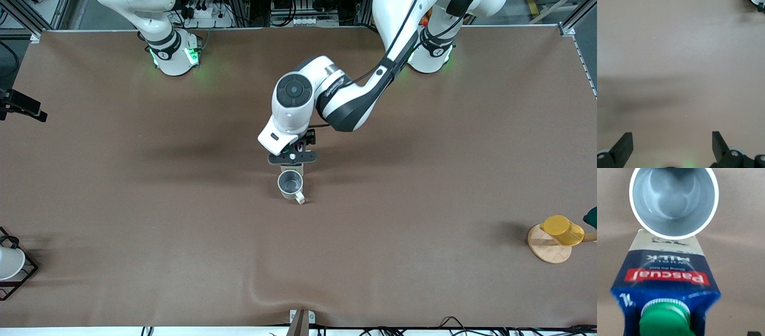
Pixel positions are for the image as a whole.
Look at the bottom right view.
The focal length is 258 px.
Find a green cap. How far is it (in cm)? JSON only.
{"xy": [665, 329], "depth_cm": 15.5}
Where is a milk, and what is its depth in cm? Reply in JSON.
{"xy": [665, 278], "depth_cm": 17.7}
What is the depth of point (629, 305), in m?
0.164
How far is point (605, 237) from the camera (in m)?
0.338
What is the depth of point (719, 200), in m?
0.337
